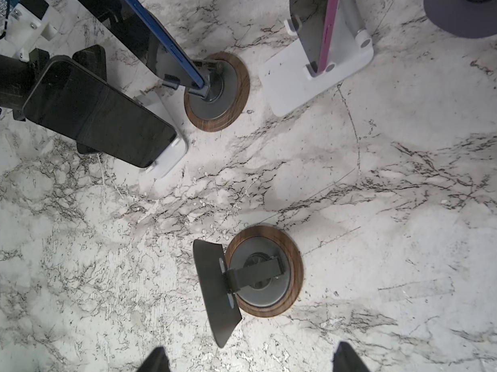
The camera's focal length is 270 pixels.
Can you confirm whether the gripper is to the right of the white stand at (x=290, y=86)? Yes or no?
no
Across the image, toward the blue phone at (x=135, y=3), which way does the white stand at (x=290, y=86) need to go? Left or right?
left
The white stand at (x=290, y=86) is the goal; which way does the blue phone at (x=135, y=3) move relative to the camera: farther or closer?
farther
For the white stand at (x=290, y=86) to reach the blue phone at (x=135, y=3), which vertical direction in the image does it need to move?
up
